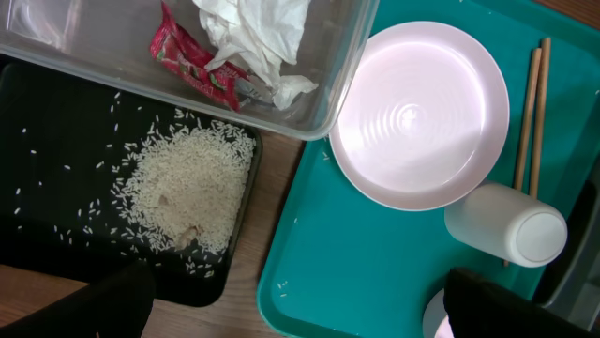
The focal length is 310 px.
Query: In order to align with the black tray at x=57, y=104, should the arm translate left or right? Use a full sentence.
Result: Relative to my fingers, the black tray at x=57, y=104 is on my left.
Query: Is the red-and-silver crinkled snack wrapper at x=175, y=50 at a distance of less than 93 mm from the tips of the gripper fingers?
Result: no
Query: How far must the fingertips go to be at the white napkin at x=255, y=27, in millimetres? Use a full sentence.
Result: Right now, the white napkin at x=255, y=27 is 220 mm from the gripper tips.
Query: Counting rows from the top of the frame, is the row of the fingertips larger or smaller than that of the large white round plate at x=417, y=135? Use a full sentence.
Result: The row number is larger for the fingertips.
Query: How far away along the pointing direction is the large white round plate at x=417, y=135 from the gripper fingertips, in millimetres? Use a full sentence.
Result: To be level with the large white round plate at x=417, y=135, the gripper must still advance 235 mm.
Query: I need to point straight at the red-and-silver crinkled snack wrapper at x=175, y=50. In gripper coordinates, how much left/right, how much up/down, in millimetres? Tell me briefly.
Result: It's 103 mm to the left and 51 mm up.
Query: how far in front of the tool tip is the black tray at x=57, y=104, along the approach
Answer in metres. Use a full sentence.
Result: Counting only the direction the gripper points, the black tray at x=57, y=104 is ahead of the jaw tips by 0.22 m.
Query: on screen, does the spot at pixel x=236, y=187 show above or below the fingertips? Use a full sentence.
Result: In the photo, the spot at pixel x=236, y=187 is above the fingertips.
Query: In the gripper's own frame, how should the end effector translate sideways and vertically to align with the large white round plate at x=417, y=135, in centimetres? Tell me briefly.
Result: Shift 12 cm to the right and 4 cm down.
